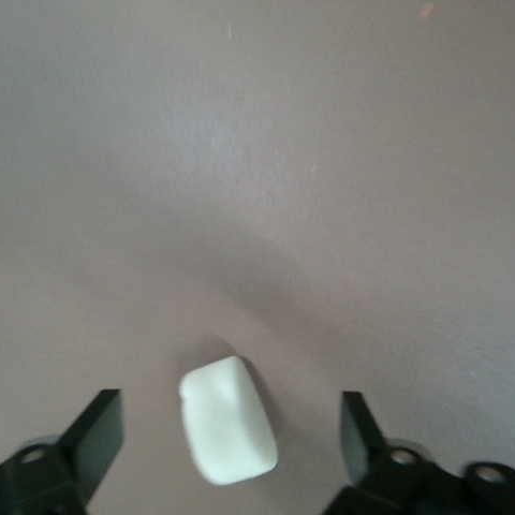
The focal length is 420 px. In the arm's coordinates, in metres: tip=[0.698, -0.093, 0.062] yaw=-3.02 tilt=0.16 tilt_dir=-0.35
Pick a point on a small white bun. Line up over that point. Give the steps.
Small white bun: pixel (227, 421)
Where the gripper would land: (254, 373)
Offset right in the picture ≈ -0.010 m
Offset up in the picture ≈ -0.018 m
Picture right, in the arm's axes = (cos(yaw), sin(yaw)) = (cos(-3.02), sin(-3.02)) = (-0.993, -0.121)
Picture up, in the arm's axes = (-sin(yaw), cos(yaw)) = (0.121, -0.993)
Move = offset right * picture right + offset up * picture up = -0.010 * (-0.993, -0.121) + (-0.018) * (0.121, -0.993) = (0.008, 0.019) m
New position = tip + move = (0.698, -0.093) + (0.008, 0.019) = (0.706, -0.074) m
Length of the move = sqrt(0.008^2 + 0.019^2) = 0.021 m
Lined up to begin with (within 0.02 m)? 0.021 >= 0.02, so no
